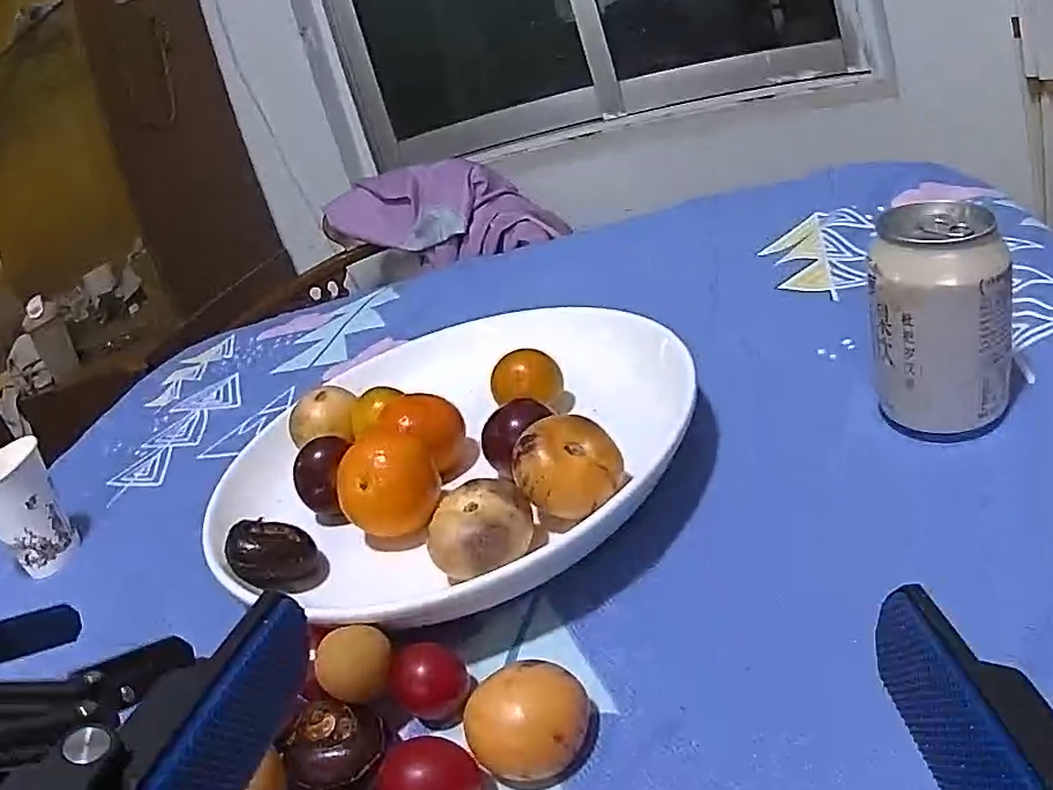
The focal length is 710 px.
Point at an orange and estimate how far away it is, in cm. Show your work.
Location: (389, 491)
Endpoints: (378, 536), (398, 434)
Apparent size = √((398 - 378)² + (536 - 434)²) = 104 px
Physical size ≈ 4.5 cm
Depth = focal length · physical size / apparent size = 710 · 4.5 / 104 = 30.7 cm
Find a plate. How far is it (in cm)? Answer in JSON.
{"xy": [626, 365], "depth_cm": 38.0}
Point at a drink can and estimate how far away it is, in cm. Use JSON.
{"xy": [940, 271], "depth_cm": 24.9}
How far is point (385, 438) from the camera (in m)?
0.30
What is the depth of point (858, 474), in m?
0.28
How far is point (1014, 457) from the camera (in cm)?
25.8
